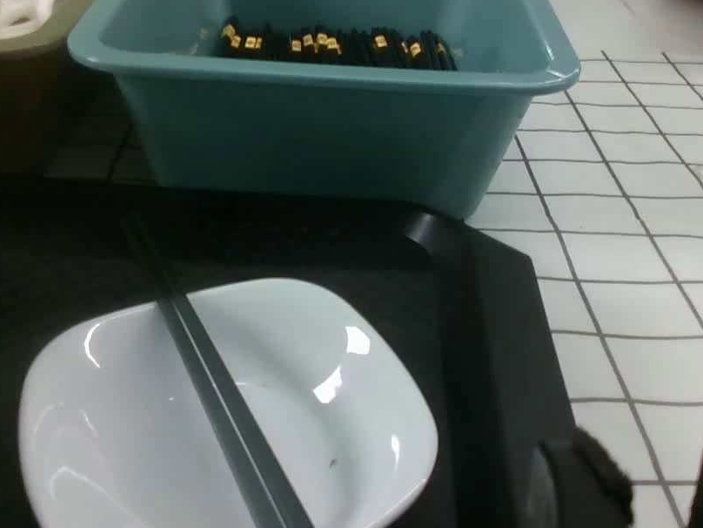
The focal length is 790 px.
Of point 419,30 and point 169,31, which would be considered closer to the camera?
point 169,31

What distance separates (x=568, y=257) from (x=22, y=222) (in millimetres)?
275

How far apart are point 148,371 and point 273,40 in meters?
0.360

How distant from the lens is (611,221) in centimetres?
43.9

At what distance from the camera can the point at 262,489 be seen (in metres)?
0.246

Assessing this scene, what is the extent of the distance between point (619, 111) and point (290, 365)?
36.7 cm

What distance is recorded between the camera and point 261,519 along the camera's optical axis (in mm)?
237

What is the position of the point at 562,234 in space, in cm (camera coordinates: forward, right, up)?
(42.4, 11.3, 1.6)

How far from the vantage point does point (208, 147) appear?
386mm

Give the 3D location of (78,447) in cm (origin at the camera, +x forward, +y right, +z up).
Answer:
(25.5, -8.8, -5.9)

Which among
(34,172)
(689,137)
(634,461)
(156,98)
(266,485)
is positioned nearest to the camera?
(266,485)

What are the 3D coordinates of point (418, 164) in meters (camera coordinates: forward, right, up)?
(0.391, 0.033, 0.049)

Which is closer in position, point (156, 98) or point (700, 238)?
point (156, 98)

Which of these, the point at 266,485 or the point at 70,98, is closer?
the point at 266,485

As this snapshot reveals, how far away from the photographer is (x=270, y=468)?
252 mm

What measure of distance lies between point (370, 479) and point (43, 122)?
0.264 meters

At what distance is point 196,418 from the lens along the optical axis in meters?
0.290

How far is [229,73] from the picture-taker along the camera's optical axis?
1.116 feet

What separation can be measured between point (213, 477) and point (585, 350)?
0.572 ft

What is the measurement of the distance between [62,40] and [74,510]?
22.4cm

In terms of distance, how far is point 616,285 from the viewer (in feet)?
1.281

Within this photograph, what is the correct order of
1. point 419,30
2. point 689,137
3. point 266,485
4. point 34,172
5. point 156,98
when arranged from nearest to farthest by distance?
point 266,485 → point 156,98 → point 34,172 → point 689,137 → point 419,30

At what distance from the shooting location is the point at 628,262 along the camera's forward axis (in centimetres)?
40.7
